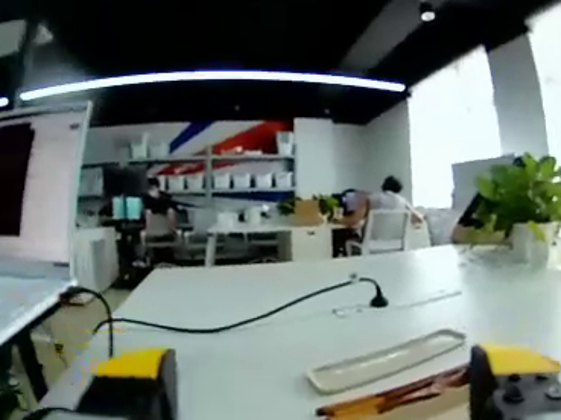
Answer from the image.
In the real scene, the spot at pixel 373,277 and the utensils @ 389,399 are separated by fifty-eight centimetres, point to point.
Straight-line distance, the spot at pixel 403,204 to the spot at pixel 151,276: two hundred sixty-eight centimetres.
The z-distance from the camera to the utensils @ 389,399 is twenty-seven centimetres.
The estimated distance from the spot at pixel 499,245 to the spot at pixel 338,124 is four hundred ninety-two centimetres.
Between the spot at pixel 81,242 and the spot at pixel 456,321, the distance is three hundred thirty-three centimetres.
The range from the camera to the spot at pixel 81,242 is two hundred eighty centimetres.
